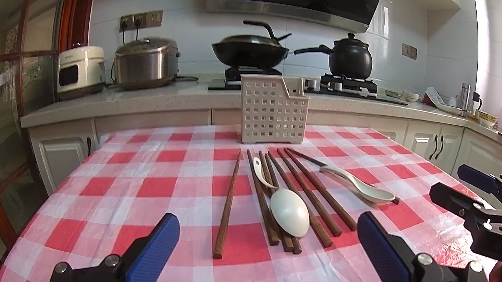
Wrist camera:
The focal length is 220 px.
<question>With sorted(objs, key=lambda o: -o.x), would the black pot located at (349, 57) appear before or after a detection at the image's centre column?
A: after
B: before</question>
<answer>B</answer>
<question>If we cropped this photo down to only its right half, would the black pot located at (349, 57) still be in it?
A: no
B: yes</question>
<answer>B</answer>
